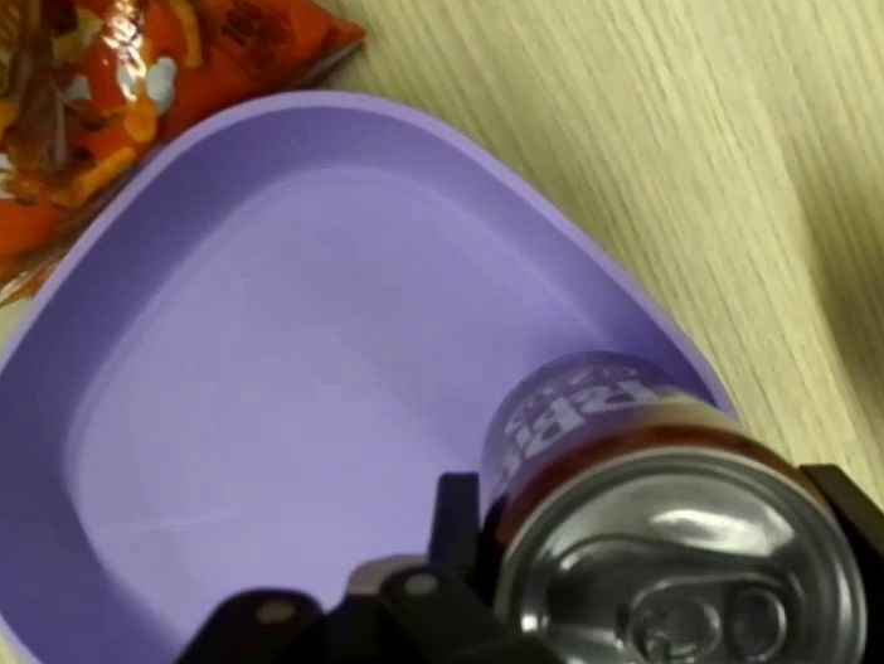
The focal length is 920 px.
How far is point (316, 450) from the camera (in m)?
0.261
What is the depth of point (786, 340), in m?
0.248
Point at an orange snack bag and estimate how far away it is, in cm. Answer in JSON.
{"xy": [62, 71], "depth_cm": 19.9}
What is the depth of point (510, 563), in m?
0.137
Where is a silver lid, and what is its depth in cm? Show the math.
Pixel: (678, 572)
Endpoints: (497, 596), (859, 579)
Span in the image = sqrt((859 - 497)**2 + (596 - 579)**2) = 362 px
Physical span ~ 5.3 cm
Distance from the camera = focal length * physical span / span in the image = 920 * 5.3 / 362 = 13.5 cm
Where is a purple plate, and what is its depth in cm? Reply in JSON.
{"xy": [314, 295], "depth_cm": 25.1}
